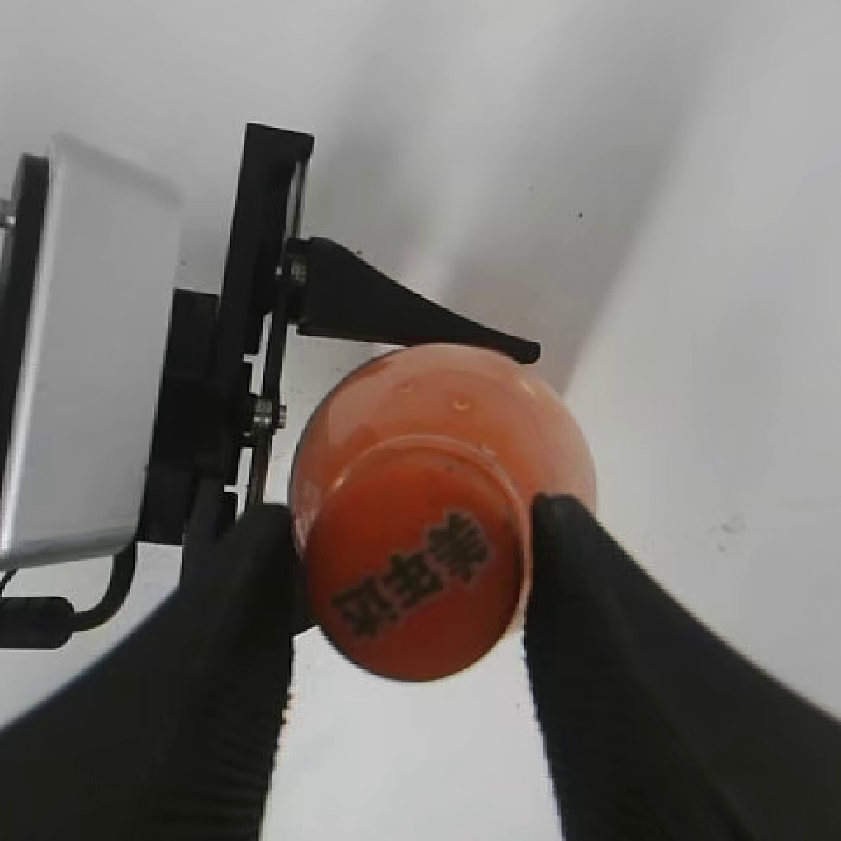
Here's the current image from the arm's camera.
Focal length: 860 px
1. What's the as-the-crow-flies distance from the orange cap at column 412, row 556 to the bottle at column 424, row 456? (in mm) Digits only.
13
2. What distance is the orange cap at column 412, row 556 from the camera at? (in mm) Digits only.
113
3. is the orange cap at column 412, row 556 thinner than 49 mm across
yes
